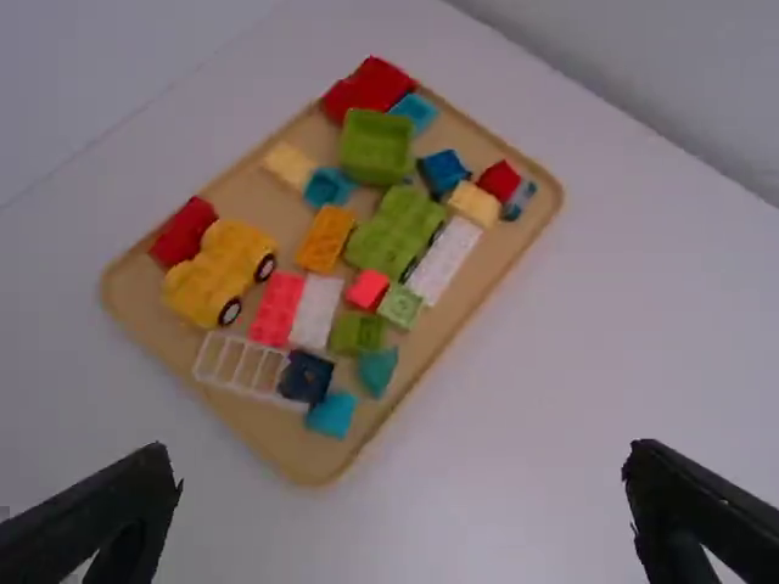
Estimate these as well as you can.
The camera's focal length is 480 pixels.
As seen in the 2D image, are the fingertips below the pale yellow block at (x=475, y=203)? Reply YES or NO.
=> YES
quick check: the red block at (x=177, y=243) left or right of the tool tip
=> left
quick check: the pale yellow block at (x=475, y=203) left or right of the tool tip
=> right
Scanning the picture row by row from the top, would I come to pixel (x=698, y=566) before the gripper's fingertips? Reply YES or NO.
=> NO
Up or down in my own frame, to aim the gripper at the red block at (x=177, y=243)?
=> down
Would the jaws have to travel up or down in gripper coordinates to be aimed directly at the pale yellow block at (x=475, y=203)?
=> down
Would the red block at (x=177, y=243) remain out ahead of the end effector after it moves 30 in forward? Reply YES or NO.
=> NO
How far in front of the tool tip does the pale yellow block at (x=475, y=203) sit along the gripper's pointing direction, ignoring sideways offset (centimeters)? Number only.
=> 36.9
